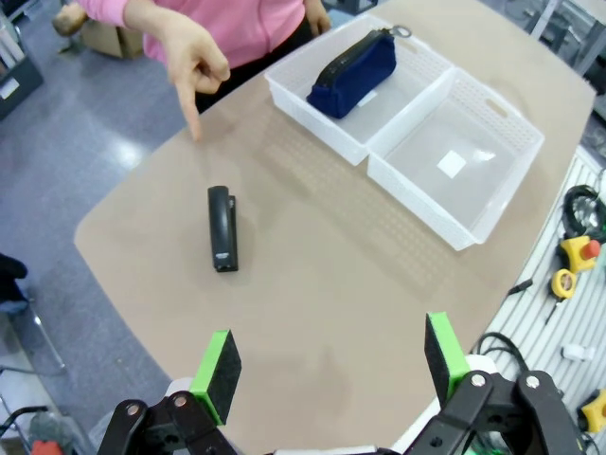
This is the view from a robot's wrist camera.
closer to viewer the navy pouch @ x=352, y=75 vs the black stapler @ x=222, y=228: the black stapler
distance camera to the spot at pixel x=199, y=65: 459 millimetres
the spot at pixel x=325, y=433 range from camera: 413 millimetres
